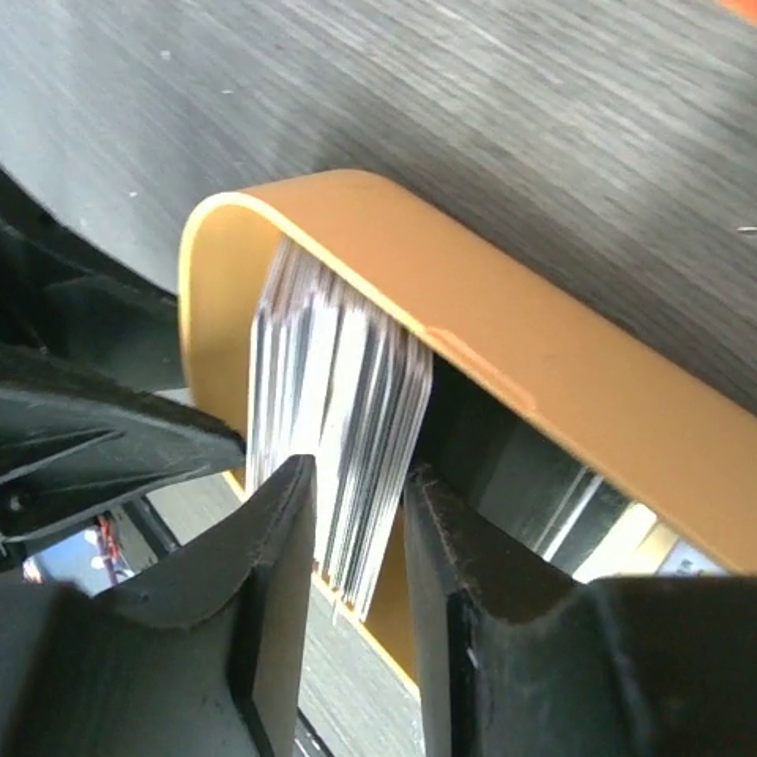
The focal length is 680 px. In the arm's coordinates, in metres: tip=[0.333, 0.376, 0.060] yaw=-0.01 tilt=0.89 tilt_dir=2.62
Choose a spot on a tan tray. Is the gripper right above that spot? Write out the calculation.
Tan tray: pixel (748, 495)
Spot straight below the gripper: (369, 462)
Error right in the image ≈ 0.071 m
Error up in the image ≈ 0.022 m, ignoring height (the point only appears below the landing spot because of the viewpoint)
Image right, in the arm's axes = (cos(yaw), sin(yaw)) = (cos(-0.01), sin(-0.01)) = (1.000, -0.010)
Image up, in the arm's axes = (-sin(yaw), cos(yaw)) = (0.010, 1.000)
Move = error right * image right + error up * image up = 0.071 * (1.000, -0.010) + 0.022 * (0.010, 1.000) = (0.071, 0.021) m
Goal = tip + move = (0.333, 0.376) + (0.071, 0.021) = (0.404, 0.397) m
Length of the move = sqrt(0.071^2 + 0.021^2) = 0.074 m
Lined up (within 0.02 m)? 0.074 >= 0.02, so no
